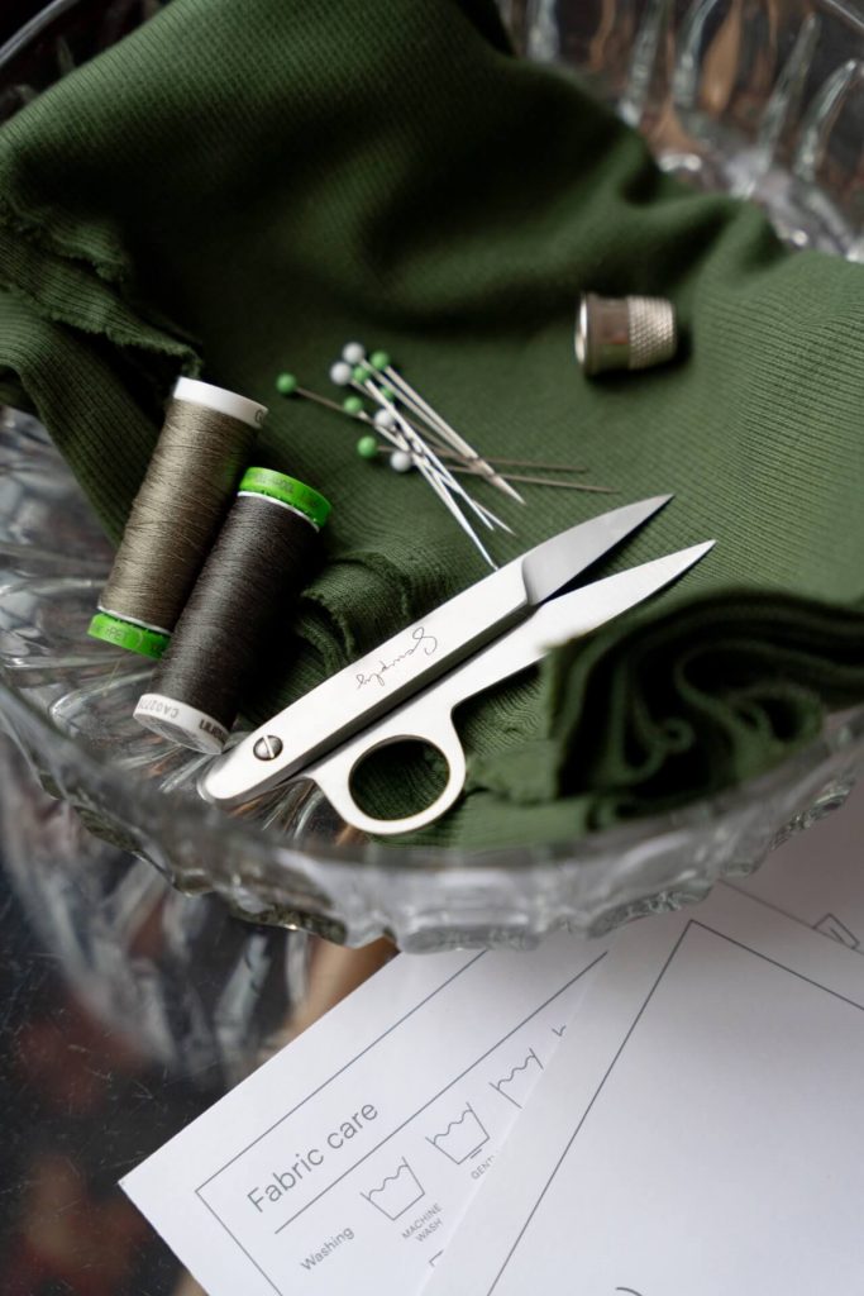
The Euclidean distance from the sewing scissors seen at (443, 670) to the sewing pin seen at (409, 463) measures 5.8cm.
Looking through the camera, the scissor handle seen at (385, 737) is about 31.5cm away.
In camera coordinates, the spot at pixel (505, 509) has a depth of 35.7cm.
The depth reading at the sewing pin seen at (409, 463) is 35.9cm.
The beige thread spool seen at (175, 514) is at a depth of 33.2cm.
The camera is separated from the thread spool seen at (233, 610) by 32.5cm.
